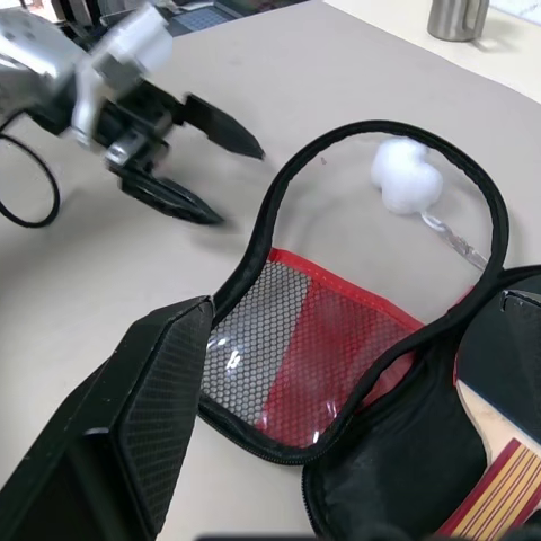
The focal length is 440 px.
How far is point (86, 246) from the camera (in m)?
0.345
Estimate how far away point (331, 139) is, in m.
0.369
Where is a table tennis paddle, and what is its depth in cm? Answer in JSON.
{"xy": [508, 479], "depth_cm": 22.7}
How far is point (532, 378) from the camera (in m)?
0.093
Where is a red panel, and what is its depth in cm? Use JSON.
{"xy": [328, 339], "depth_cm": 28.2}
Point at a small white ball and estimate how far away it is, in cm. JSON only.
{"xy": [407, 174], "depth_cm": 34.3}
